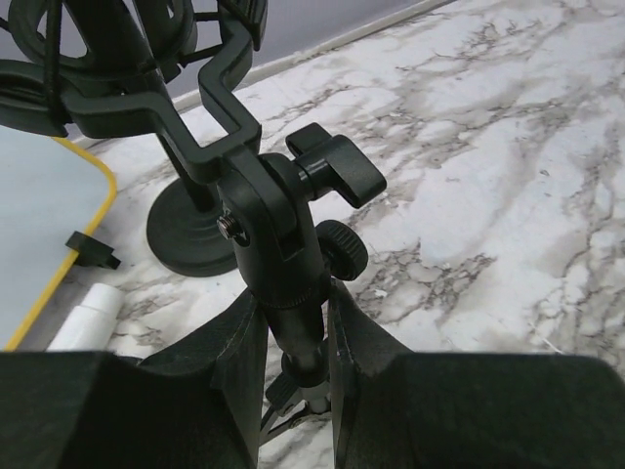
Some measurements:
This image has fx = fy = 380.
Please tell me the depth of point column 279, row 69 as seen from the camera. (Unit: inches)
~18.5 in

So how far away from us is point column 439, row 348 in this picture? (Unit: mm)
~253 mm

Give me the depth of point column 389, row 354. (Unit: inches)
~3.0 in

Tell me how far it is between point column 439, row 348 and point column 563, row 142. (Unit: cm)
~23.6 cm

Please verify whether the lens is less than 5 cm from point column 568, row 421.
yes

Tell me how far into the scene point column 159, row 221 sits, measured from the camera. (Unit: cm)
~31.9 cm

